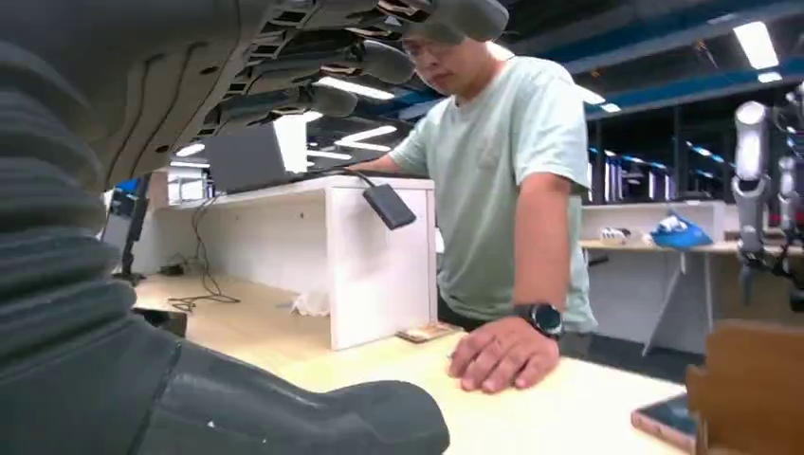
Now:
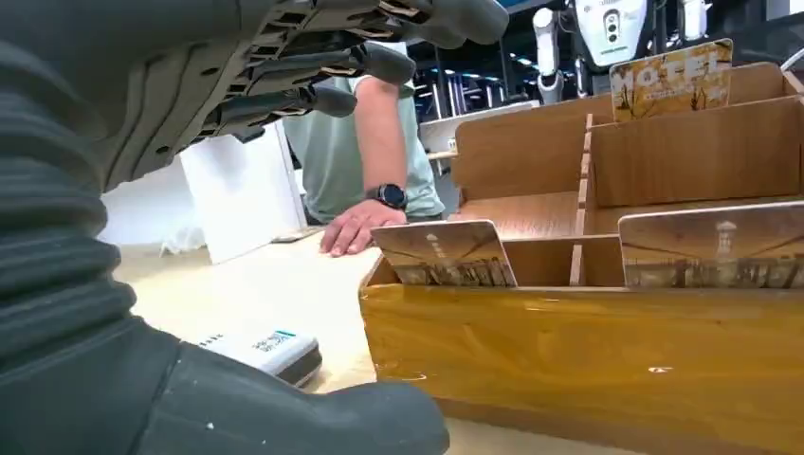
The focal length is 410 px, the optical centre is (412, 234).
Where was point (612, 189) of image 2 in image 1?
out of view
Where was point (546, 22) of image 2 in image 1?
[755, 118]
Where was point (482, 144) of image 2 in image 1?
[763, 371]
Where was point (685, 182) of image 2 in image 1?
out of view
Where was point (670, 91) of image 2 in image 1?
out of view
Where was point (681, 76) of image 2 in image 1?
out of view
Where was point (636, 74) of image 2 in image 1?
out of view
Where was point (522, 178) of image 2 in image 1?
out of view
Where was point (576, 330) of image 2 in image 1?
out of view
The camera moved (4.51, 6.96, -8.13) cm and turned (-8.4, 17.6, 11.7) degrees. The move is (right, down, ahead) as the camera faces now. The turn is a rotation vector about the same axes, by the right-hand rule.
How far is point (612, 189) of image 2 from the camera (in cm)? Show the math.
Same point in image 1: out of view, so can't triangulate
Depth by eye ≈ 25.4 cm
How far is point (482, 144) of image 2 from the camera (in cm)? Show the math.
Same point in image 1: (763, 371)
Lens distortion: small
Corrected for the turn = (763, 371) rotated by (8.4, -17.6, -11.7) degrees = (591, 241)
Parallax in x = 591 - 482 = 109 px
Pixels from centre = 591 - 412 = 179 px
Depth = (focal length × move right - pixels from centre × move ahead) / parallax = (410 × 4.51 - 179 × (-8.13)) / 109 = (1849.1 - (-1455.27)) / 109 = 3304.37 / 109 = 30.3 cm
